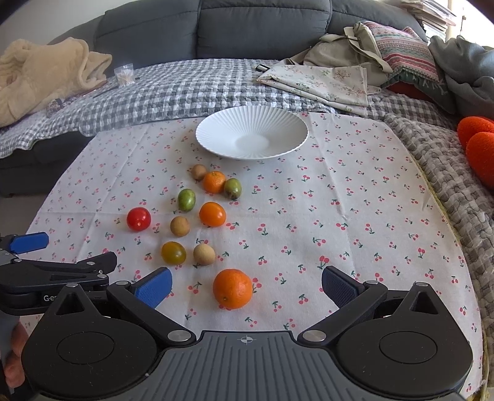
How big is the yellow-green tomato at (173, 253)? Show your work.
Real size ≈ 2.9 cm
Endpoints: (173, 241), (173, 265)
Size in the image = 265 − 241 = 24 px
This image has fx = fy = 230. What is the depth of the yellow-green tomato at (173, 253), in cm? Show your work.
Depth = focal length × real size ÷ size in the image = 230 × 2.9 ÷ 24 = 27.8 cm
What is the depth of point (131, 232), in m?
0.318
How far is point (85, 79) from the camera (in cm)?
73.2
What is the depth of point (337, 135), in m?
0.472
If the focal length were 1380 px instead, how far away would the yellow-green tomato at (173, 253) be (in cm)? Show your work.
Depth = focal length × real size ÷ size in the image = 1380 × 2.9 ÷ 24 = 166.8 cm
